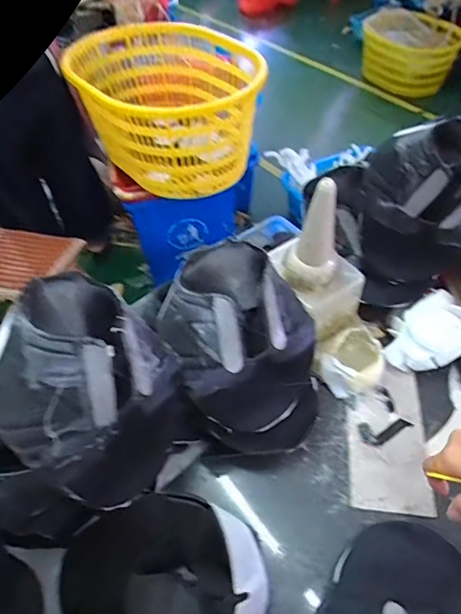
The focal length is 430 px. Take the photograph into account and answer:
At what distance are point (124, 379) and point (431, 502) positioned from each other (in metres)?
0.374

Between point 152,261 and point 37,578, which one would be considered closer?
point 37,578

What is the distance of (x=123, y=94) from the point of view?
1479 millimetres

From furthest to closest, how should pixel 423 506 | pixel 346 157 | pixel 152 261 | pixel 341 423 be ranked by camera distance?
pixel 346 157, pixel 152 261, pixel 341 423, pixel 423 506

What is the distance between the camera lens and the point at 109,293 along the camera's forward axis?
41.7 centimetres

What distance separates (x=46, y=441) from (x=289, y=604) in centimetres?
30.4

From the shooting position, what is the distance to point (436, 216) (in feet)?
1.736

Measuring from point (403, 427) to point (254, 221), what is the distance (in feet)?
4.921

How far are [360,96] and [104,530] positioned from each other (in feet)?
8.984

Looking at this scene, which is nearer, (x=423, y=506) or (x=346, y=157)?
(x=423, y=506)

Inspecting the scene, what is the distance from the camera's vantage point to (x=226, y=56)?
4.483ft

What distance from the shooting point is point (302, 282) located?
0.530 metres

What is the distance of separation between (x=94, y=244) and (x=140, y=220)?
44.3 centimetres

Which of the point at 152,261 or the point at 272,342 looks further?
the point at 152,261

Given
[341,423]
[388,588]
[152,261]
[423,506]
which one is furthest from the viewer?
[152,261]

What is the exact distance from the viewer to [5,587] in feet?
1.452

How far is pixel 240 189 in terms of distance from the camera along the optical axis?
6.099 feet

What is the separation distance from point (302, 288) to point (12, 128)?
1.234 metres

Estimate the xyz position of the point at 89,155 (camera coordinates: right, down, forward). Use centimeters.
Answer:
(-53.1, -57.1, 161.4)

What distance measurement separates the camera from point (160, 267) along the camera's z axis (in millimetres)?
1538

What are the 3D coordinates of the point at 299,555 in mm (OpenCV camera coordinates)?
(75, 273, 468)

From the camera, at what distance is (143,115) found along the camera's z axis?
3.365 ft

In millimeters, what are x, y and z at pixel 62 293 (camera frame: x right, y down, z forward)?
(-147, -12, 372)
